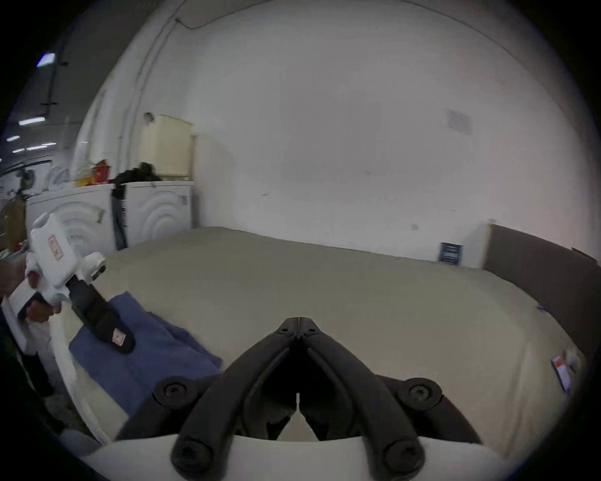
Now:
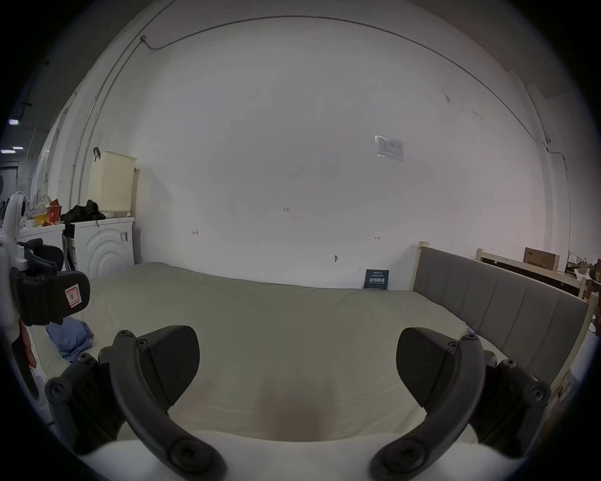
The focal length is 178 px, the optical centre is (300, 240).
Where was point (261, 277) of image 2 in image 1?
[337, 244]
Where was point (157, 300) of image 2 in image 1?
[229, 260]
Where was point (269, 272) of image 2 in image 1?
[346, 238]
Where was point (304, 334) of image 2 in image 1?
[406, 296]
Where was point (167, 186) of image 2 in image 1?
[231, 150]
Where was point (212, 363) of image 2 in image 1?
[323, 327]
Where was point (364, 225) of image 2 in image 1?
[441, 196]
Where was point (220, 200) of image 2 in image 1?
[294, 162]
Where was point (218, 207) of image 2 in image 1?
[292, 168]
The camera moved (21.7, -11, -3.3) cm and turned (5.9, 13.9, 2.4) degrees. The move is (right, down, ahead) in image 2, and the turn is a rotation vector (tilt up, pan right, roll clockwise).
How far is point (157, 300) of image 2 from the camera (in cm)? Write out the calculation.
Match in image 1: (229, 260)
Lens distortion: too large to triangulate
Depth by eye ≈ 61.1 cm
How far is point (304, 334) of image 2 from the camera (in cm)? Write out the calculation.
Match in image 1: (406, 296)
Lens distortion: too large to triangulate
Depth by eye ≈ 58.4 cm
